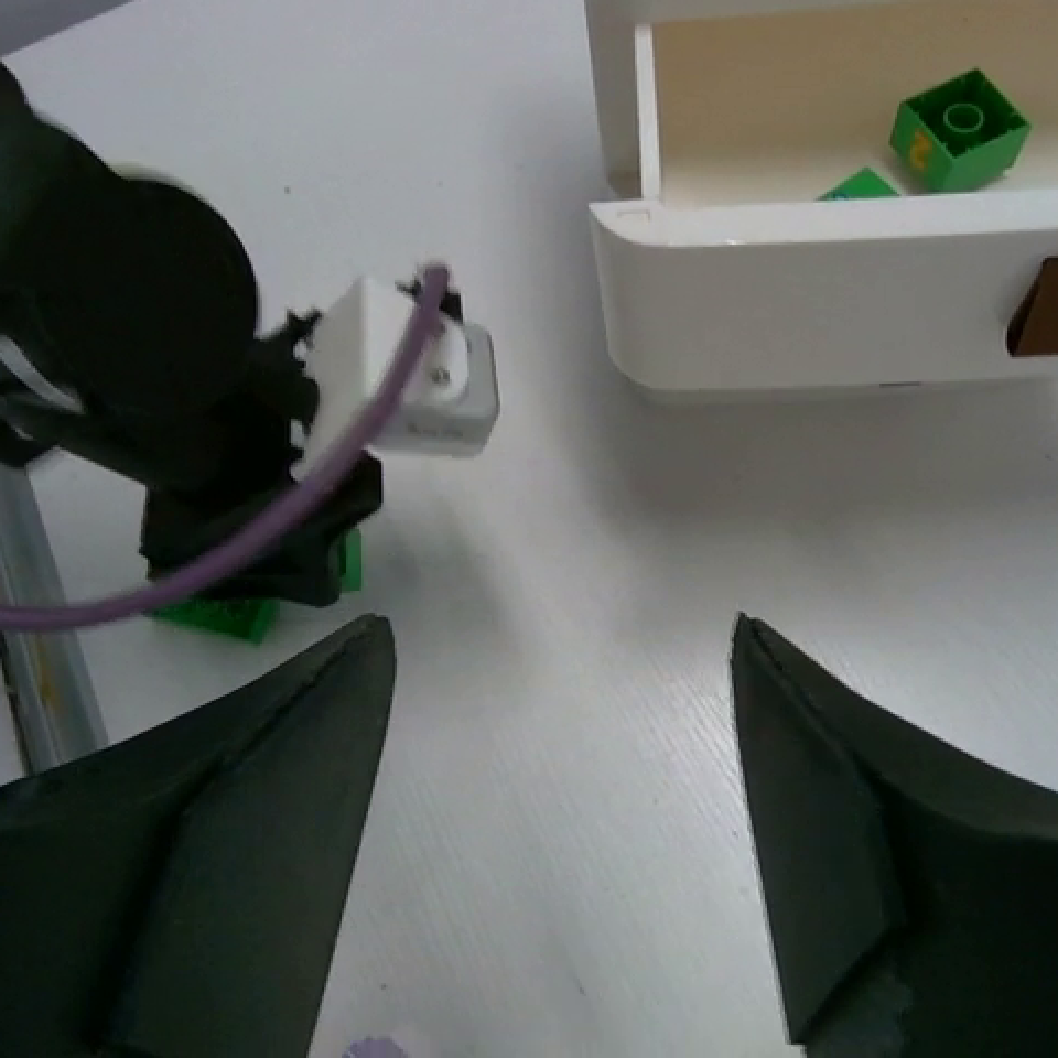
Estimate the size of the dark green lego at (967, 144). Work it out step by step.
Physical span ≈ 3.8 cm
Endpoints: (926, 93), (994, 177)
Span in the image = √((994 − 926)² + (177 − 93)²) = 108 px
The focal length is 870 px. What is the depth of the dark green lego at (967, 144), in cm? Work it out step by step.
Distance from the camera = focal length × physical span / span in the image = 870 × 3.8 / 108 = 30.6 cm
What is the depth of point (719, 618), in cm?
42.3
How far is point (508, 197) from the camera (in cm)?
53.9
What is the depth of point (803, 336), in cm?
26.4
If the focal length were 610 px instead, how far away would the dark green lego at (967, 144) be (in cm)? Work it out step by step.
Distance from the camera = focal length × physical span / span in the image = 610 × 3.8 / 108 = 21.5 cm
